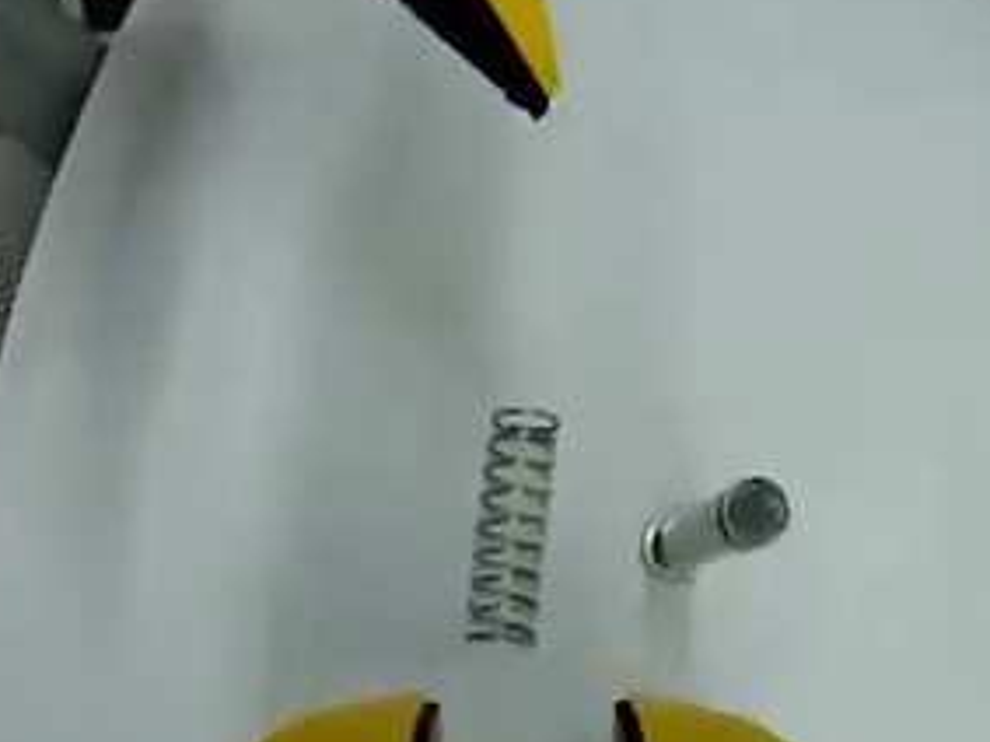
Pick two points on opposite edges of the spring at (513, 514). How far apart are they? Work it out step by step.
True span ~ 5.3 cm
Edge pixels: (499, 641), (525, 408)
Span in pixels = sqrt((525 - 499)**2 + (641 - 408)**2) = 234 px
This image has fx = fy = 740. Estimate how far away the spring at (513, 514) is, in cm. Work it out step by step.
Distance from the camera = focal length * true span / span in pixels = 740 * 5.3 / 234 = 16.8 cm
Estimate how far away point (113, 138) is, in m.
0.20
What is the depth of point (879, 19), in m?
0.22
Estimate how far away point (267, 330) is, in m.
0.18
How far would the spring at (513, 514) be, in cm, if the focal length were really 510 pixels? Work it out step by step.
Distance from the camera = focal length * true span / span in pixels = 510 * 5.3 / 234 = 11.6 cm
